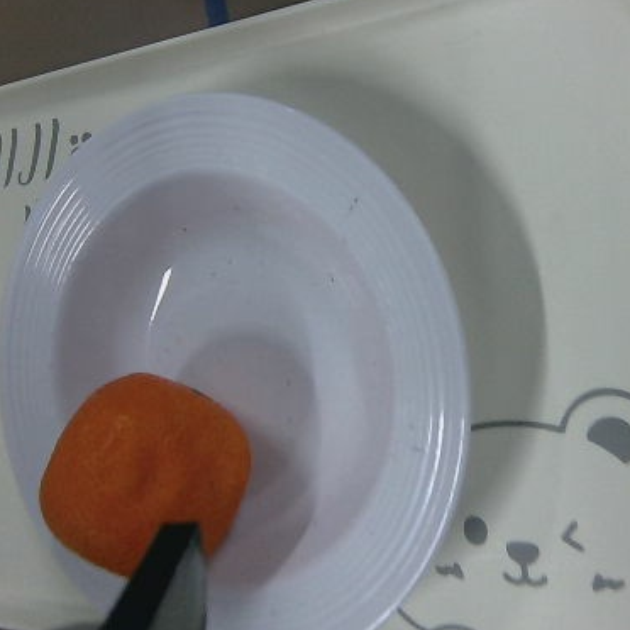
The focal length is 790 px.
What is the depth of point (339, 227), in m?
0.287
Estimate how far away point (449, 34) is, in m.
0.293
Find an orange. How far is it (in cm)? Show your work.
Pixel: (148, 454)
Endpoints: (61, 435), (232, 520)
Span in the image = sqrt((232 - 61)^2 + (520 - 435)^2) = 191 px
Real span ≈ 7.1 cm
Depth = focal length * real span / span in the image = 790 * 7.1 / 191 = 29.4 cm
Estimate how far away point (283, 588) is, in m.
0.307
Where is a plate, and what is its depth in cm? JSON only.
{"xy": [219, 246], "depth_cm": 33.8}
